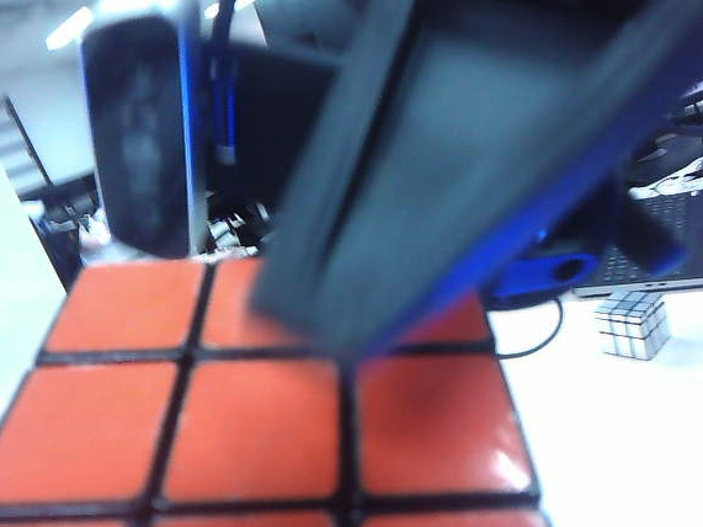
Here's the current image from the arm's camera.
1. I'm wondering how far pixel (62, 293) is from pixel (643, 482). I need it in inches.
It comes to 24.9 in.
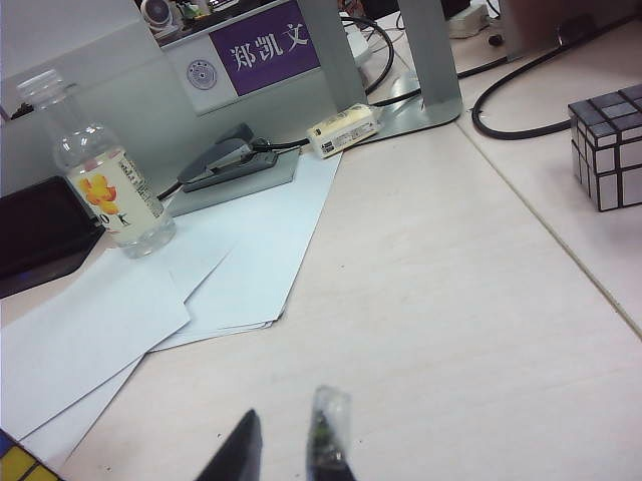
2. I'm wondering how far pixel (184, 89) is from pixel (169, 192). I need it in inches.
It comes to 5.8 in.
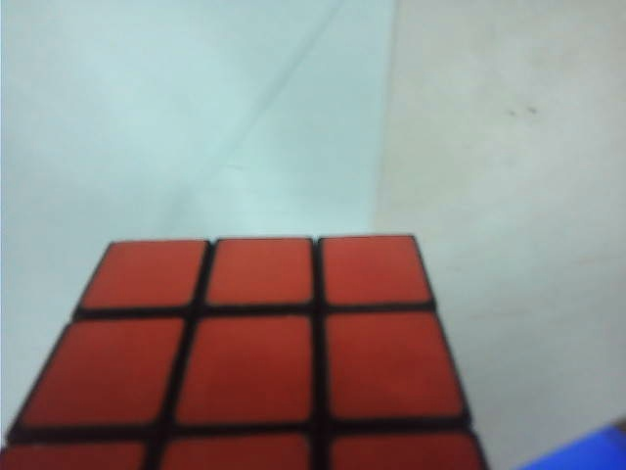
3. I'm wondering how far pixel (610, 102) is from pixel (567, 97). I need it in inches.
It comes to 0.7 in.
